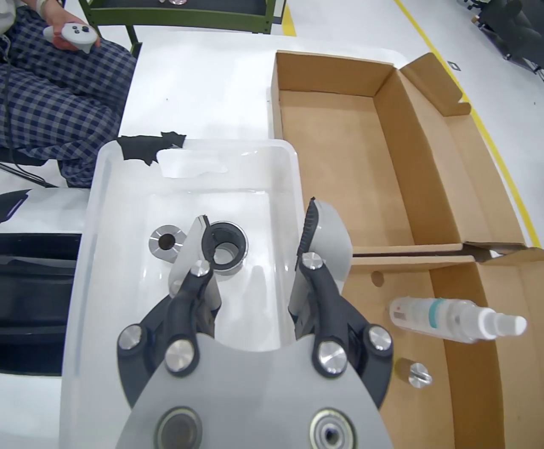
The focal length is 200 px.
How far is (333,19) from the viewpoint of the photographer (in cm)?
158.6

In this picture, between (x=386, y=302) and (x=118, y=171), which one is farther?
(x=386, y=302)

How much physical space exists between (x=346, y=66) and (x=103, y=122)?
0.521m

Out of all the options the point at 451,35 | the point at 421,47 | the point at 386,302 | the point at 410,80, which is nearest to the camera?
the point at 386,302

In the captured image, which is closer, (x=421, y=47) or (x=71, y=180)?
(x=71, y=180)

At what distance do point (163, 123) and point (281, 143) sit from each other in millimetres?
231

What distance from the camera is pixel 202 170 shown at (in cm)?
24.9

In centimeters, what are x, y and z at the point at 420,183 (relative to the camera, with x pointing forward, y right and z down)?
(29.0, 23.1, -5.1)

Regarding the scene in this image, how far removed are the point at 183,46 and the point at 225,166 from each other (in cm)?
34.6

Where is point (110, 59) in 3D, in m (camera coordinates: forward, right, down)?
(0.472, -0.378, -0.392)

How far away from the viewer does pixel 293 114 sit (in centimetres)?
35.5

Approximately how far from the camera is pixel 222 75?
38.0 centimetres

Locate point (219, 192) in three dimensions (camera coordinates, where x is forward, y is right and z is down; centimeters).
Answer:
(29.8, -6.5, -3.6)

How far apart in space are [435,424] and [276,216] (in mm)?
336

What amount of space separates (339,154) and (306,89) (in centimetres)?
14.6

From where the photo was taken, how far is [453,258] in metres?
0.223

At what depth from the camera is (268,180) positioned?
28.1cm

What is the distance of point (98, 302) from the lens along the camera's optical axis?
18.7cm

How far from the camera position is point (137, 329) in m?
0.070

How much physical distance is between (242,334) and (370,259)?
0.172m

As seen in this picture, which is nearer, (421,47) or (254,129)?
(254,129)

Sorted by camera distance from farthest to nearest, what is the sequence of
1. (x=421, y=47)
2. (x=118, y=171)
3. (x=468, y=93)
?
(x=421, y=47), (x=468, y=93), (x=118, y=171)

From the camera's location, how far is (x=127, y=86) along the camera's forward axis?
1.666 ft
